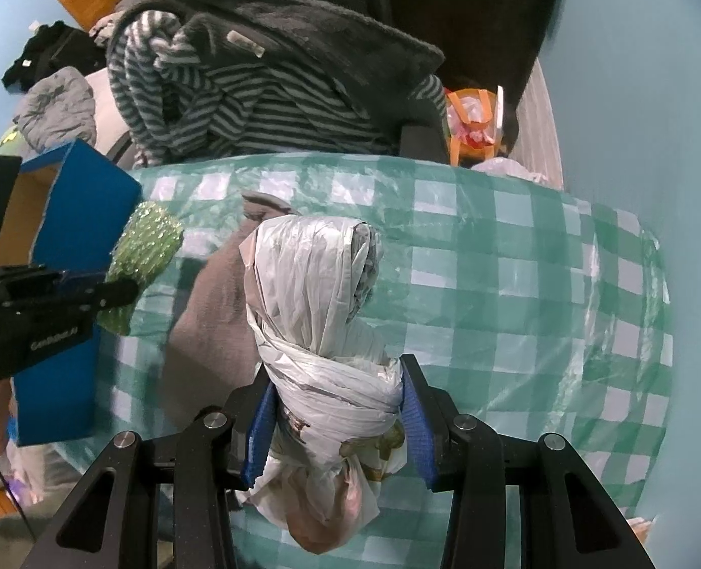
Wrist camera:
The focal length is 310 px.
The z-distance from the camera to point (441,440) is 6.9 cm.
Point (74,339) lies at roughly 11.2 cm from the camera.
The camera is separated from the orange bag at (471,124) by 66.3 cm.
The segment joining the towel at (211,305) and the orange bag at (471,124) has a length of 73.7 cm.
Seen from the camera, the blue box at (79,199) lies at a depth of 21.0 cm.
